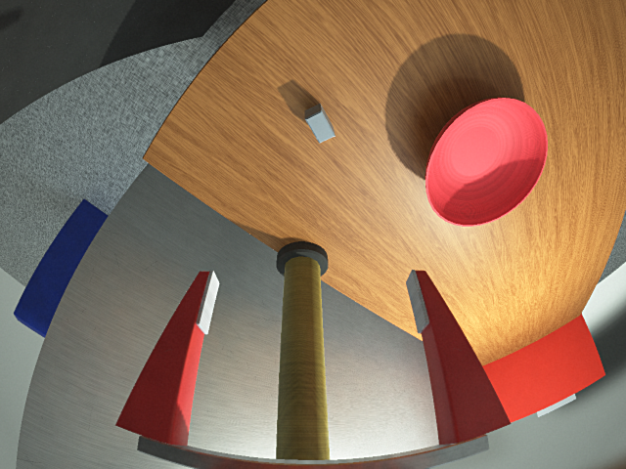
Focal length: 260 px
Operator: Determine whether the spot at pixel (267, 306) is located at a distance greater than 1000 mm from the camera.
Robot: no
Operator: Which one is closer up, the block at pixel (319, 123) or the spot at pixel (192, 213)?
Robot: the block at pixel (319, 123)
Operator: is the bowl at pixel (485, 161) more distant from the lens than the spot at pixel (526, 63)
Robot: yes
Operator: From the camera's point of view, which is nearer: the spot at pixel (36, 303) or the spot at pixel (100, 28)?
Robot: the spot at pixel (100, 28)
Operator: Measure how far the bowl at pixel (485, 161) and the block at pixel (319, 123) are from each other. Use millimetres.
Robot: 249 mm
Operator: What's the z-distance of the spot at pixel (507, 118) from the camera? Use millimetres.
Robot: 254 mm
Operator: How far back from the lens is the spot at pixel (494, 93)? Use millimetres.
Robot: 244 mm
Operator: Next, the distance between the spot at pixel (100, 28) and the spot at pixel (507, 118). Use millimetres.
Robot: 590 mm
